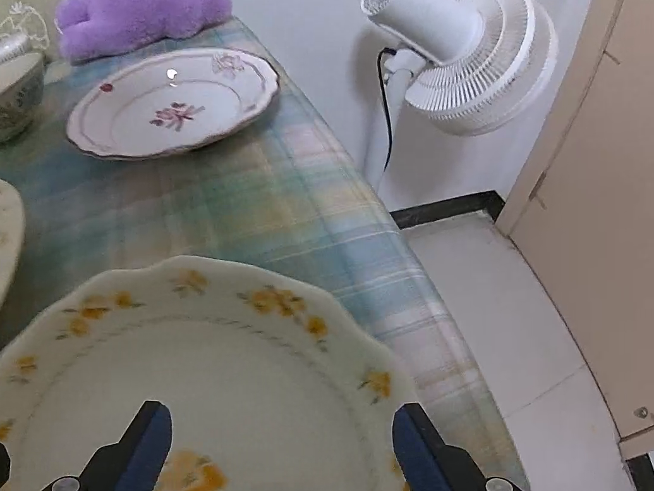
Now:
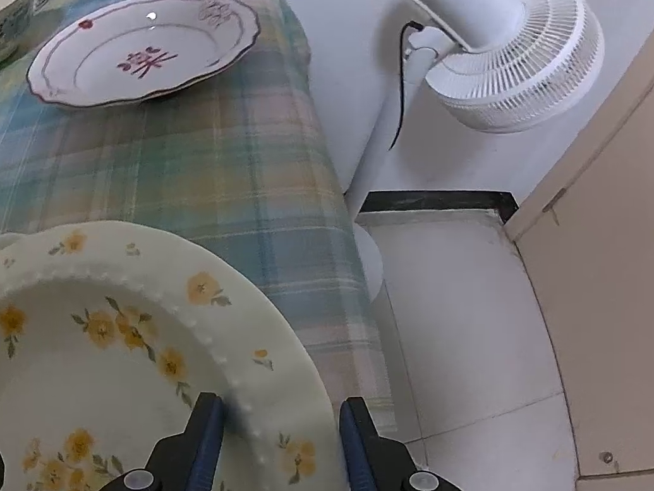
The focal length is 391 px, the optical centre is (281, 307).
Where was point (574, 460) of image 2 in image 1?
[612, 425]
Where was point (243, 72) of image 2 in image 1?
[269, 115]
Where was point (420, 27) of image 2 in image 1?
[393, 52]
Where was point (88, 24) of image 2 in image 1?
[109, 87]
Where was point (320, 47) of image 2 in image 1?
[301, 88]
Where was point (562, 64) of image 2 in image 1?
[525, 58]
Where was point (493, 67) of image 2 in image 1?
[465, 75]
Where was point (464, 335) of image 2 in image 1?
[482, 334]
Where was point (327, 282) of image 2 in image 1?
[402, 274]
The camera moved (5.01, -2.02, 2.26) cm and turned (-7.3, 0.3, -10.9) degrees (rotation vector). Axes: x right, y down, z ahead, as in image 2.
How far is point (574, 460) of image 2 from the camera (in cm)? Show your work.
Match in image 1: (612, 425)
Lens distortion: too large to triangulate
Depth ≈ 82.6 cm
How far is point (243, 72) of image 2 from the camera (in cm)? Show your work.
Match in image 1: (269, 115)
Lens distortion: too large to triangulate
Depth ≈ 24.7 cm
